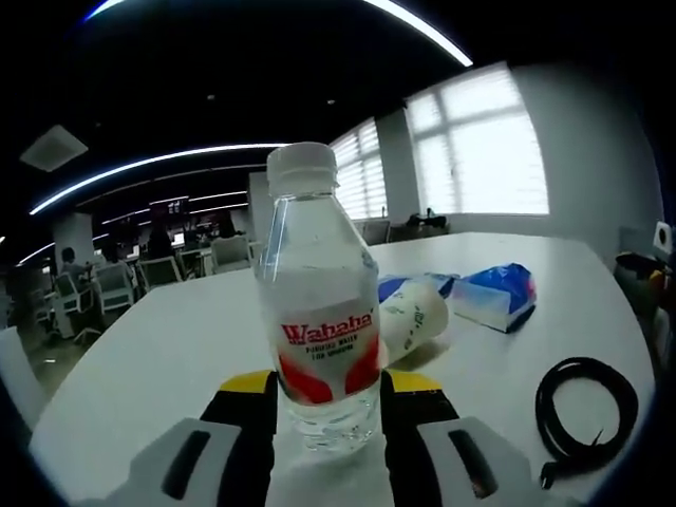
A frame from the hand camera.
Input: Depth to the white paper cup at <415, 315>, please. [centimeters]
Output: 20.3 cm
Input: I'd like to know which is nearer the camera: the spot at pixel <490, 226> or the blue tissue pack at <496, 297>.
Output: The blue tissue pack at <496, 297>
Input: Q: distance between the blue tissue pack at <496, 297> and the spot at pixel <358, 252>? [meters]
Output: 0.244 m
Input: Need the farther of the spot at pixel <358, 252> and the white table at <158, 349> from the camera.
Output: The white table at <158, 349>
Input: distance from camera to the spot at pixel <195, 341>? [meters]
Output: 0.286 m
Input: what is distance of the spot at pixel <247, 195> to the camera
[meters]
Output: 5.152 m
